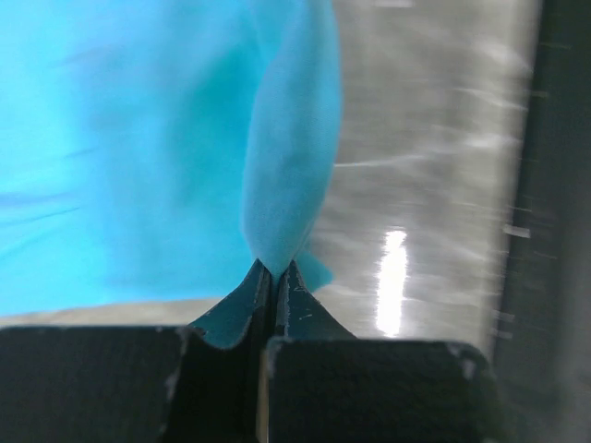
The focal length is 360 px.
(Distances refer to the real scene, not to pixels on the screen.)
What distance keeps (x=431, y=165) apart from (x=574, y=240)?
0.308ft

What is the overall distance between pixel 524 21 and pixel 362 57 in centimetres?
9.1

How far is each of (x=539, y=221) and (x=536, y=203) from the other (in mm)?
10

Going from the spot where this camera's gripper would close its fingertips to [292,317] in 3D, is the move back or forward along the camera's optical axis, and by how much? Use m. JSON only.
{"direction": "back", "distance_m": 0.062}

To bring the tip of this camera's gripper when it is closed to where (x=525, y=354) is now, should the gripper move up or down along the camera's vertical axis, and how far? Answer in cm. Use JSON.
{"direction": "down", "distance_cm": 6.2}

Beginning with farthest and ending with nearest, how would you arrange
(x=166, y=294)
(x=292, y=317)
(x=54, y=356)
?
1. (x=166, y=294)
2. (x=292, y=317)
3. (x=54, y=356)

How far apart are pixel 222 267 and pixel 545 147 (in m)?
0.202

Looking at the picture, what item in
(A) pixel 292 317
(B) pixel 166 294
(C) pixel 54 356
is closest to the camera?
(C) pixel 54 356

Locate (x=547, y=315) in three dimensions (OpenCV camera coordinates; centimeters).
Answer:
(15.1, 5.5, 21.4)

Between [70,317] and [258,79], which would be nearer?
[258,79]

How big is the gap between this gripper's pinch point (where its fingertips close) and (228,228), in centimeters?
8.1

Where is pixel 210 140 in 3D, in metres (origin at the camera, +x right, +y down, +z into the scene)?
(-0.050, -0.049, 0.214)

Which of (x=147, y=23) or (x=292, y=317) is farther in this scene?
(x=147, y=23)

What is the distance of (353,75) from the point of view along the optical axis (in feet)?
0.683

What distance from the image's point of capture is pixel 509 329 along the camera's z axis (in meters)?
0.217

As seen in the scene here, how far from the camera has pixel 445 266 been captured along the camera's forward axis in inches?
8.54

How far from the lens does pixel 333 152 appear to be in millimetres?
213

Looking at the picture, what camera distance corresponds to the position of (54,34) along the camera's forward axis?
21.4 cm

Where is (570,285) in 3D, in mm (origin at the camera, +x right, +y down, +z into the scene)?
(163, 37, 211)

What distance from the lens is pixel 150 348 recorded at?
0.033 meters

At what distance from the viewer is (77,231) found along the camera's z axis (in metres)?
0.230

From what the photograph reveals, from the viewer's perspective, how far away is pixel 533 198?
20.8 centimetres

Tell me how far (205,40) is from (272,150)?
0.245 ft

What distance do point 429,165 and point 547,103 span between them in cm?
7.2

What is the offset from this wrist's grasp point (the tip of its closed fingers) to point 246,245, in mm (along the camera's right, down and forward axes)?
(-23, -4, 71)

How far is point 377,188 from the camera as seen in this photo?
215mm
